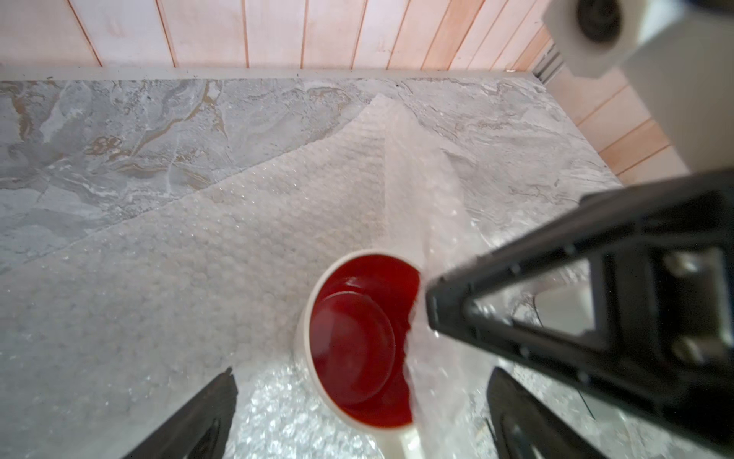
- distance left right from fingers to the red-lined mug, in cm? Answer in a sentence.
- To line the gripper up with the red-lined mug, it needs to move 0.7 cm left.
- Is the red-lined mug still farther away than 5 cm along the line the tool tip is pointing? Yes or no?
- yes
